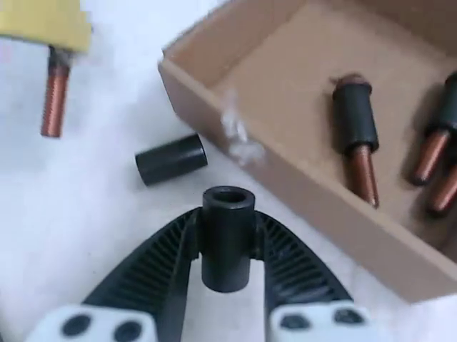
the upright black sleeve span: 3.9 centimeters.
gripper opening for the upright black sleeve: 1.8 centimeters.
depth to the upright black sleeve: 11.2 centimeters.
